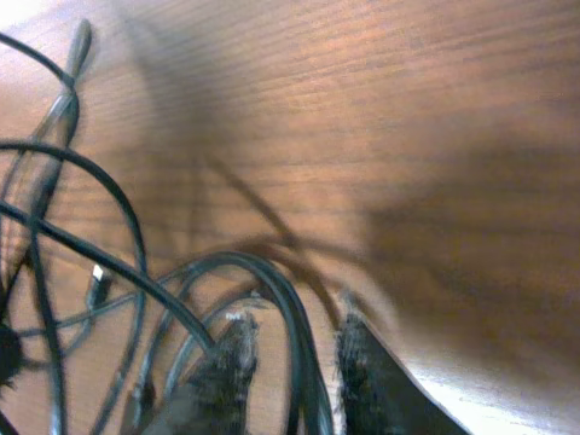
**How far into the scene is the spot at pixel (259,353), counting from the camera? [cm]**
16.7

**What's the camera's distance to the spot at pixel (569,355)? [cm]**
11.4

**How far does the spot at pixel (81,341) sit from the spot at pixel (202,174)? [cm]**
12.9

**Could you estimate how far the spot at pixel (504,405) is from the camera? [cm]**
12.0

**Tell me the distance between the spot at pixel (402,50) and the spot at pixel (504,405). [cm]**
13.0

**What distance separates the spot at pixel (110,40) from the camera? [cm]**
26.4

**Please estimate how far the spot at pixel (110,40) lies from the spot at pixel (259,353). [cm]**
23.1

